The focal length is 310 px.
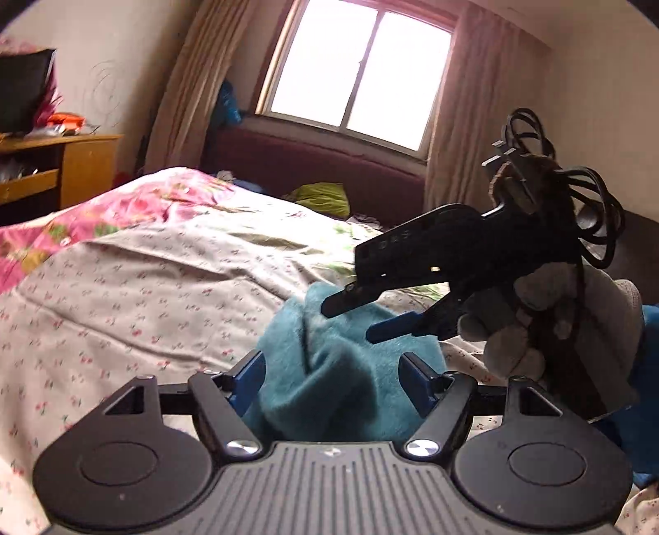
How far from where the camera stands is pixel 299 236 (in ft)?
2.862

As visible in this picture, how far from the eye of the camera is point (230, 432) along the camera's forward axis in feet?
0.211

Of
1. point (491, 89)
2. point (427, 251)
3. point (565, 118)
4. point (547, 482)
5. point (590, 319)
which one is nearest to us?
point (547, 482)

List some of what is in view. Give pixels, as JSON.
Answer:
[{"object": "teal fleece garment", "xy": [342, 371]}]

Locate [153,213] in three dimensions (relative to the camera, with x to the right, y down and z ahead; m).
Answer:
(-0.487, -0.199, 0.724)

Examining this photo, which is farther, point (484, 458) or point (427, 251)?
point (427, 251)

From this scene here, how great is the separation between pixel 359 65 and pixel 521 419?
2691 millimetres

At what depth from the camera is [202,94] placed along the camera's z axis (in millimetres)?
1769

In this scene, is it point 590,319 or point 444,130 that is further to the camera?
point 444,130

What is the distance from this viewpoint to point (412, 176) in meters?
2.114

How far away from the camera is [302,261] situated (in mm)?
639

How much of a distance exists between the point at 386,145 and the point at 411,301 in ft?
6.472

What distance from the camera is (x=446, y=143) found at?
1918 millimetres

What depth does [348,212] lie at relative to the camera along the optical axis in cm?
195.6

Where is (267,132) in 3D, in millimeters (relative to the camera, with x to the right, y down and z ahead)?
(-499, -1182, 2123)

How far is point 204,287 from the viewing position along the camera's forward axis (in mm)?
426

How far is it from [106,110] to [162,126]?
0.507 metres
